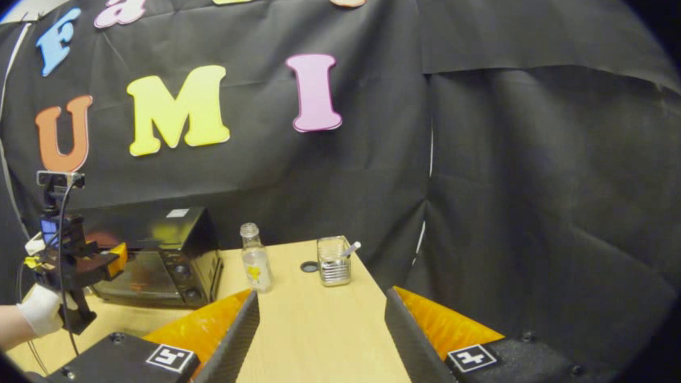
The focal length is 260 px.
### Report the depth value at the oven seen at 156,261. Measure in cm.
38.4 centimeters.

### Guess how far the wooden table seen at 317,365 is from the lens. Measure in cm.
33.1 centimeters.

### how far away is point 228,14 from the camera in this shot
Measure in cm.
60.3 centimeters.

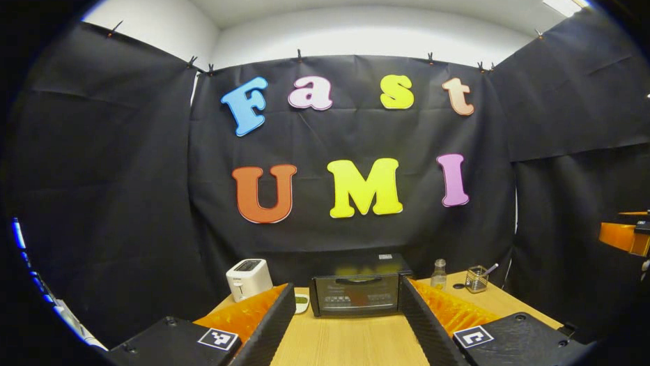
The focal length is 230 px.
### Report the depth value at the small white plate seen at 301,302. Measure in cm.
72.3 centimeters.

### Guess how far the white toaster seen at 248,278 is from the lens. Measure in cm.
68.5 centimeters.

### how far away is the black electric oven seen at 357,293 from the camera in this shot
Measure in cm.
60.3 centimeters.

